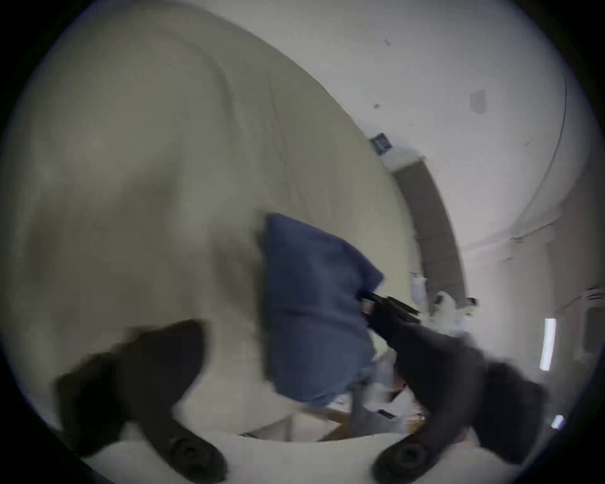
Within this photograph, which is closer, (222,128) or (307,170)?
(222,128)

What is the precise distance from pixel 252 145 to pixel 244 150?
16 mm

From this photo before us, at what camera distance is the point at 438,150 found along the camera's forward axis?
3.536 ft

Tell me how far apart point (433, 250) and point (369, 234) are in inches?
33.60

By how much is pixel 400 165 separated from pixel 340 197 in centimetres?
129.1

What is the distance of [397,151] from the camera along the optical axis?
1.155m

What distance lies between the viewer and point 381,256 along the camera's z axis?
430 millimetres

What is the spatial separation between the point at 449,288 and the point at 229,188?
3.878 ft

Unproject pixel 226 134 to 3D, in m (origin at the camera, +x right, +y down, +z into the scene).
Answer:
(-0.079, -0.113, 0.153)

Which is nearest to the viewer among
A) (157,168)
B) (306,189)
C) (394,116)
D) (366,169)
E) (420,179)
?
(157,168)

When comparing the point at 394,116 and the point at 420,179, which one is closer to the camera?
the point at 394,116

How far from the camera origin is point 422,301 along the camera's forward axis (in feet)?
2.633

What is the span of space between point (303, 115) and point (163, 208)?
1.089 feet

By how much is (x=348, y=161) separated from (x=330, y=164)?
13.6 cm

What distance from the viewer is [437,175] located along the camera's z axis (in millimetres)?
1347

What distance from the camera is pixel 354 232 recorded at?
32.4 cm

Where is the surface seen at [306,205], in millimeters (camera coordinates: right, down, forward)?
(4, -47, 224)

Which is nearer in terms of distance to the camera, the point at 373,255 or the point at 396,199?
the point at 373,255

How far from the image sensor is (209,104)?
141mm

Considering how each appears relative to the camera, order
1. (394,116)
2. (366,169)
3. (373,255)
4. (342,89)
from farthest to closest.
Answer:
(394,116) > (342,89) > (366,169) > (373,255)

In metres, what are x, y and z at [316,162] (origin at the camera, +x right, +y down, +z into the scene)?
(0.022, -0.135, 0.281)

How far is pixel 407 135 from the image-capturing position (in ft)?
3.299

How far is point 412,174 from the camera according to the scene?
1140 mm
